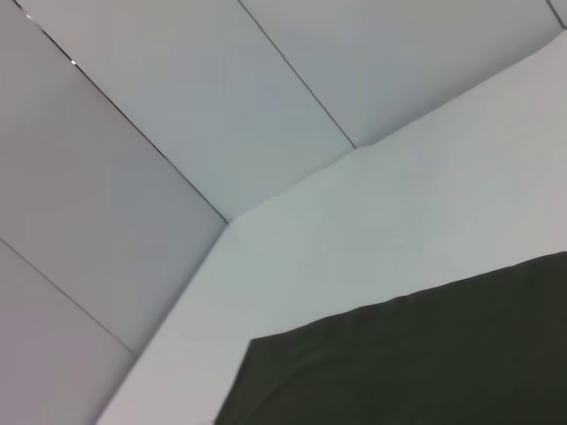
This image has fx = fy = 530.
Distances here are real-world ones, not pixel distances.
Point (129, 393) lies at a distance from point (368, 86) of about 0.671 m.
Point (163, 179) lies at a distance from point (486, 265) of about 0.858 m.
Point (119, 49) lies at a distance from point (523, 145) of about 0.801 m.
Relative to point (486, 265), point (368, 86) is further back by 0.434 m.
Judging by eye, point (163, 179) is 1.220 m from the camera.
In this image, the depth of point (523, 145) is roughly 0.635 m.
